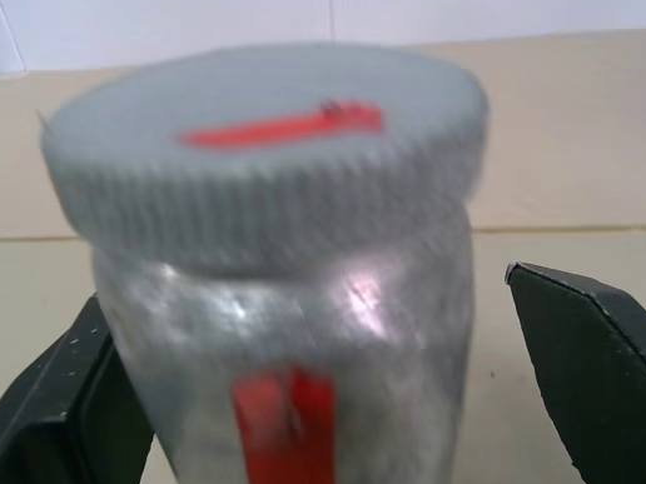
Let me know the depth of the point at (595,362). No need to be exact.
roughly 7 cm
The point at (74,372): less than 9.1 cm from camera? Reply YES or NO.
YES
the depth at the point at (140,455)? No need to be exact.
roughly 7 cm
